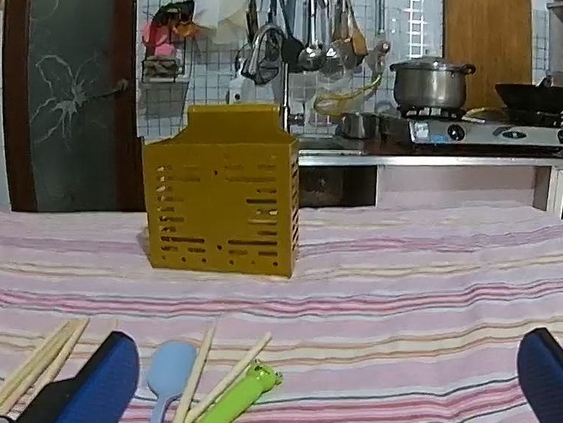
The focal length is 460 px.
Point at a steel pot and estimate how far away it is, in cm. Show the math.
Pixel: (425, 83)
Edge pixels: (393, 83), (464, 84)
Apparent span = √((464 - 393)² + (84 - 83)²) = 71 px
Actual span ≈ 23.3 cm
Distance = focal length × actual span / apparent span = 460 × 23.3 / 71 = 151.0 cm
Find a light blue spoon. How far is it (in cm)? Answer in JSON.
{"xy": [173, 359], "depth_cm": 28.3}
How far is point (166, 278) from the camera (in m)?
0.42
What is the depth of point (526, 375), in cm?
9.7
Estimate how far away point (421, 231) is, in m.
0.56
